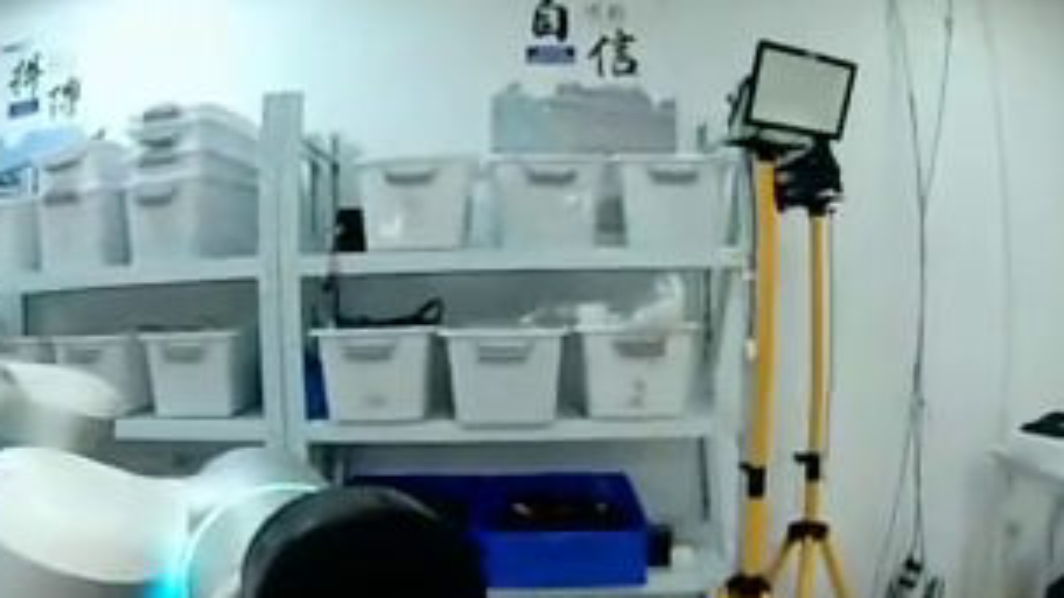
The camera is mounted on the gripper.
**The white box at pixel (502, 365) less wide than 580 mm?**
Yes.

